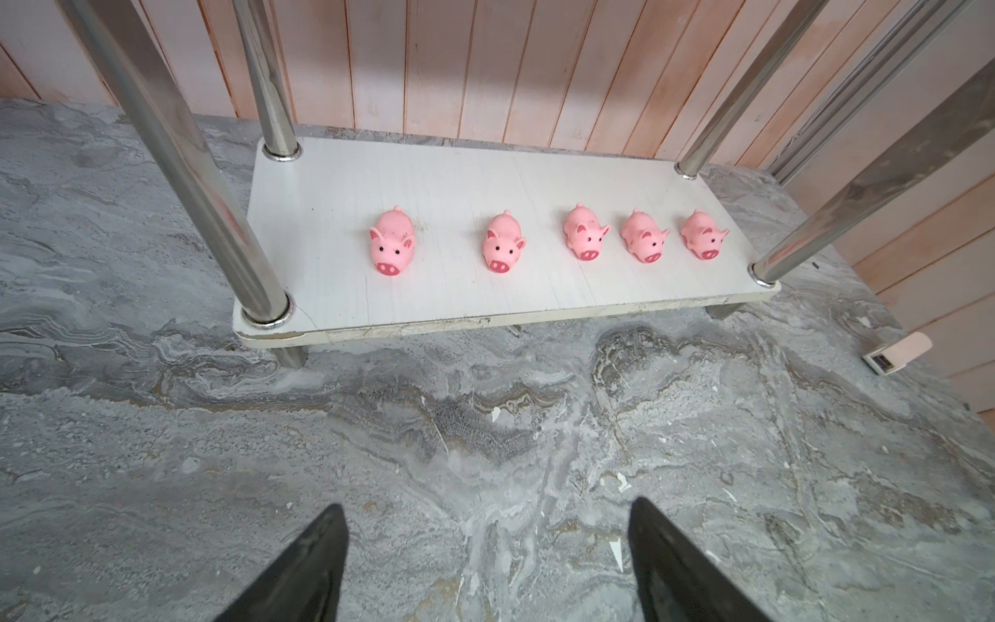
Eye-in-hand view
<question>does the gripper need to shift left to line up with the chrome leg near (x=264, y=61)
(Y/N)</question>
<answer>Y</answer>
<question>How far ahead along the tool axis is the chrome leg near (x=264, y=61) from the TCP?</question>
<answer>23.6cm ahead.</answer>
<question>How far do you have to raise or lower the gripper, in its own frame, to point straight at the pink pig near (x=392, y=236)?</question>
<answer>Shift 2.4cm up.</answer>
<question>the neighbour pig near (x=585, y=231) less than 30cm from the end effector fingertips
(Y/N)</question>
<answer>Y</answer>
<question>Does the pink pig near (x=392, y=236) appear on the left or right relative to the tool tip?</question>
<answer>I'd say left.</answer>
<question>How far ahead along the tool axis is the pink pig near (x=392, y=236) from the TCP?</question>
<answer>18.5cm from the fingertips.</answer>
